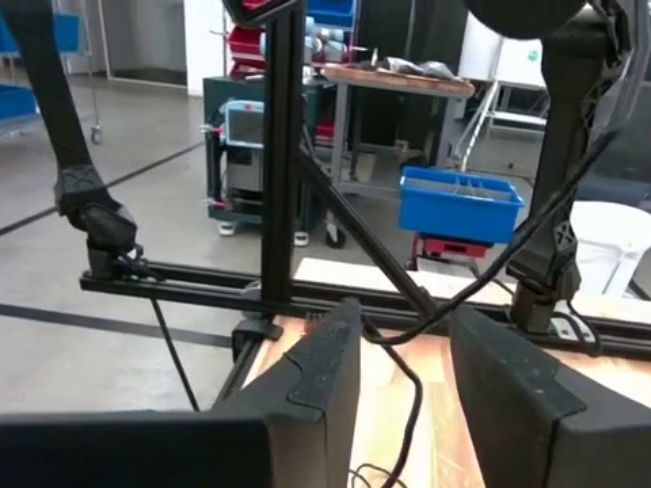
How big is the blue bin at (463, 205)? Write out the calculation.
Real size ~ 51.3 cm
Edges: (402, 197), (517, 214)
Size in the image = sqrt((517 - 402)**2 + (214 - 197)**2) = 116 px
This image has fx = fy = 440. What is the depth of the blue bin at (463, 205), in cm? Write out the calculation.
Distance from the camera = focal length * real size / size in the image = 440 * 51.3 / 116 = 194.6 cm
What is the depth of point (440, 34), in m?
3.785
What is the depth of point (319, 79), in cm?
225.7
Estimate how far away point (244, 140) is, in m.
2.238
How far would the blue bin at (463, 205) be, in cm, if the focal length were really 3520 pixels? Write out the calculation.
Distance from the camera = focal length * real size / size in the image = 3520 * 51.3 / 116 = 1556.7 cm
